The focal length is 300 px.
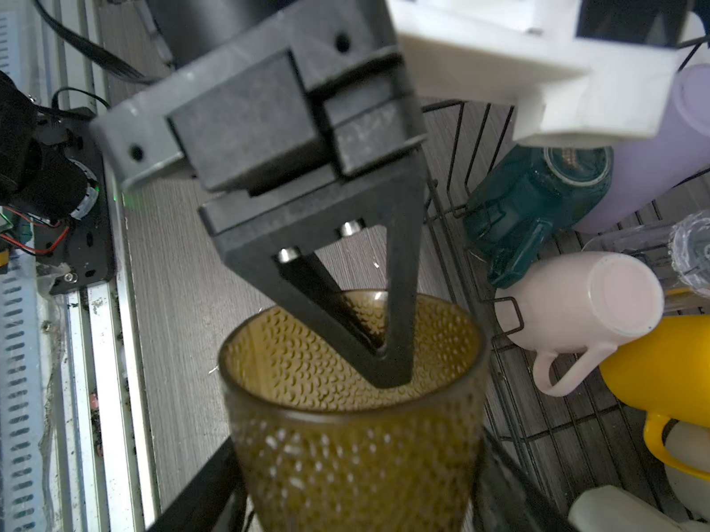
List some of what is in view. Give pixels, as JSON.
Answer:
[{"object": "olive glass", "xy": [319, 441]}]

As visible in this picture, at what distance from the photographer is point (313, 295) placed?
103 mm

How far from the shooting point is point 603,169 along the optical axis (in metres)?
0.206

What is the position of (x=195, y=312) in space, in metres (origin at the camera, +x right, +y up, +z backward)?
(-0.170, -0.046, -0.317)

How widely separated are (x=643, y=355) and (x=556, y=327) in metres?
0.094

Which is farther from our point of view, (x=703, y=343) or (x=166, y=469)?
(x=166, y=469)

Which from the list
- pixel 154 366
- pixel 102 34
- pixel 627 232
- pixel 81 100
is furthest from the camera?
pixel 102 34

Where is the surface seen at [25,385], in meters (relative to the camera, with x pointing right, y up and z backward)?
(-0.327, -0.111, -0.295)

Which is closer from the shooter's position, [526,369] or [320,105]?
[320,105]

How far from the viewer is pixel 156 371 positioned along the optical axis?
0.304 meters

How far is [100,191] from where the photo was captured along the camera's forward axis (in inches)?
13.14

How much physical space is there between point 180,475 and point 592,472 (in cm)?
40.2

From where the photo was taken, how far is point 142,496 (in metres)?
0.278

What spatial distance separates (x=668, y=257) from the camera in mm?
229

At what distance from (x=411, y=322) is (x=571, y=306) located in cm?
17.1

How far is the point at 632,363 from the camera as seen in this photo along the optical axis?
25.3 centimetres

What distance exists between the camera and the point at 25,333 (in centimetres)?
30.5

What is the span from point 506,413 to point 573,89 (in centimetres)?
30.1
